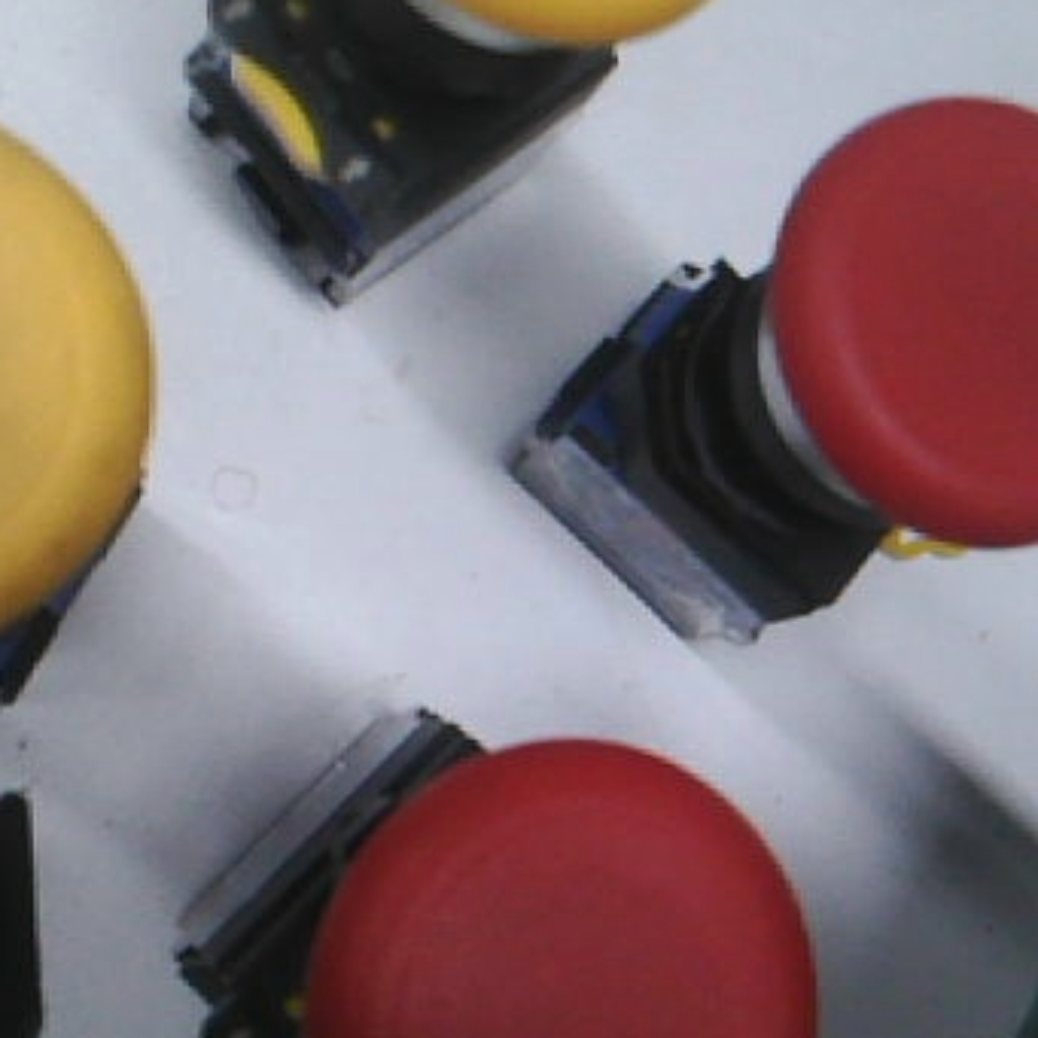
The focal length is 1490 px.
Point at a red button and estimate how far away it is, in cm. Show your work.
Location: (564, 1015)
Endpoints: (305, 1021), (814, 1021)
Size in pixels = 814 - 305 = 509 px
Real size ≈ 3.8 cm
Distance = focal length × real size / size in pixels = 1490 × 3.8 / 509 = 11.1 cm
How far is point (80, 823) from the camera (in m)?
0.167
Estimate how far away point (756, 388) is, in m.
0.137
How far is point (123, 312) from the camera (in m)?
0.102
